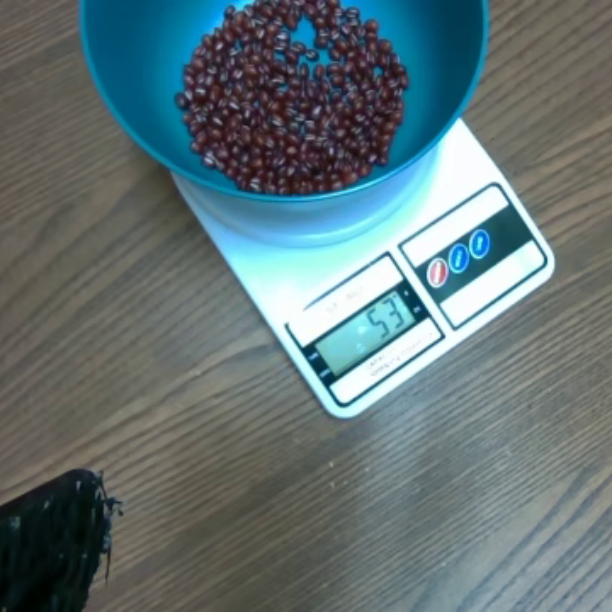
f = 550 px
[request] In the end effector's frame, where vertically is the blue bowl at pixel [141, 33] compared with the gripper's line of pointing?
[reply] up 2.9 inches
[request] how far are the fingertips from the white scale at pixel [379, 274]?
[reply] 8.1 inches
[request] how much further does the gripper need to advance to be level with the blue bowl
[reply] 8.3 inches
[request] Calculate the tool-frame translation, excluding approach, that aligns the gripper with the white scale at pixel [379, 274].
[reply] right 0.1 inches; down 1.6 inches
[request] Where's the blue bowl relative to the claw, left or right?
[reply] left
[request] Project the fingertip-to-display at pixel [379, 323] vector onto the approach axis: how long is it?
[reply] 7.4 inches
